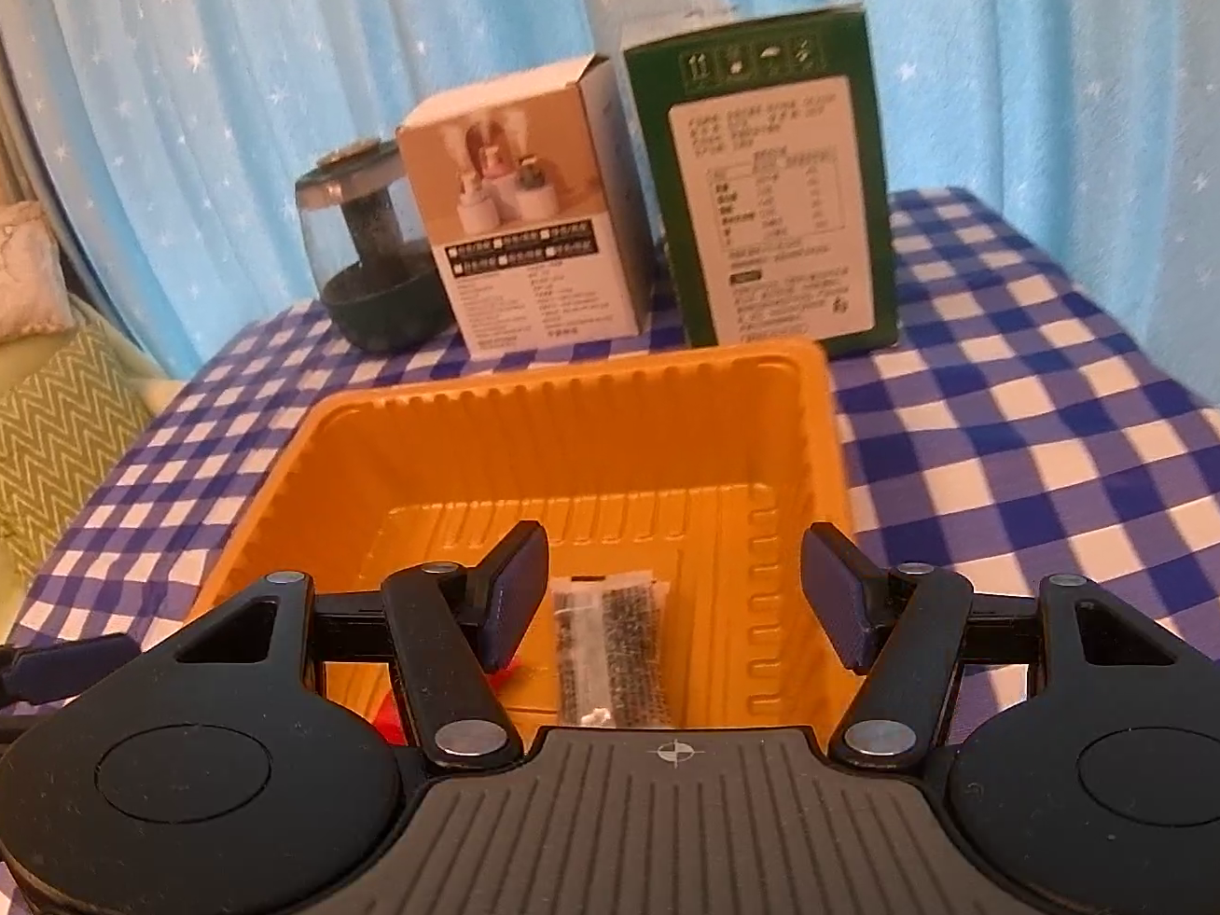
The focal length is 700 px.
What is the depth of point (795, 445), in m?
0.295
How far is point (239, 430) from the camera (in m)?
0.495
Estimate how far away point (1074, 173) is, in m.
0.629
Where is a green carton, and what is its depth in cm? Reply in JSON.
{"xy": [756, 113], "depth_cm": 34.0}
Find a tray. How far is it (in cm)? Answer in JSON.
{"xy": [688, 466], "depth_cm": 34.0}
